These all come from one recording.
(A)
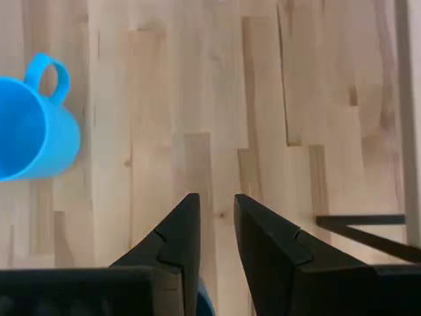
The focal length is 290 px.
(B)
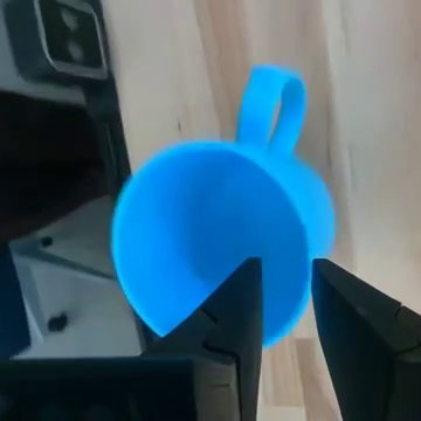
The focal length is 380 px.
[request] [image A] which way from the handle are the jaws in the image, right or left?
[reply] right
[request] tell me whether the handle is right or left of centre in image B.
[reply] right
